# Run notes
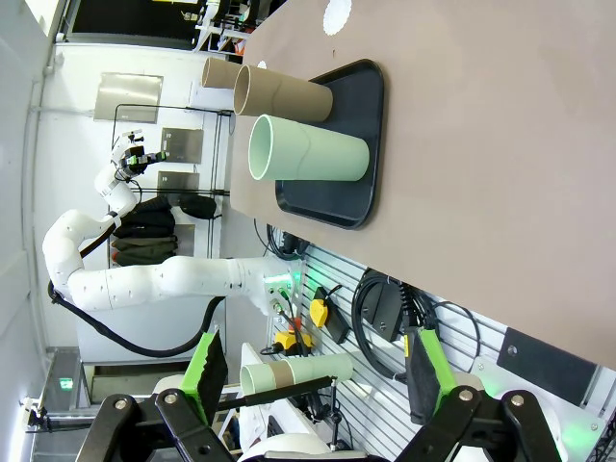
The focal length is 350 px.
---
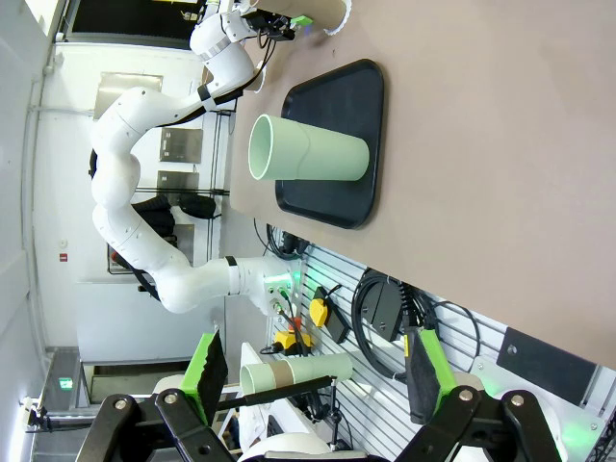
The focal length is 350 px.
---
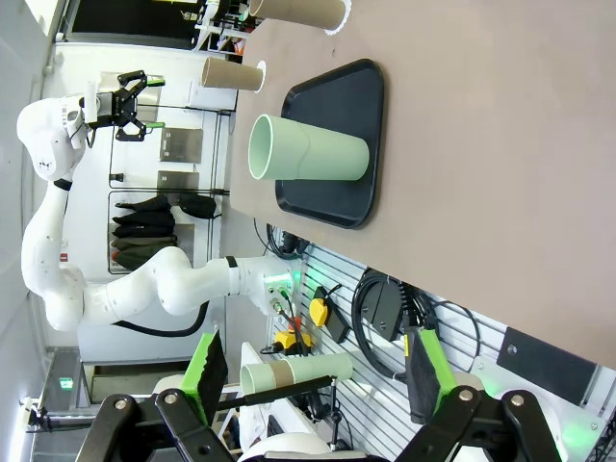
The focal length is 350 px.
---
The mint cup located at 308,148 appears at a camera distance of 0.439 metres.
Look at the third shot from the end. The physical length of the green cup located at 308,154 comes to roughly 0.177 metres.
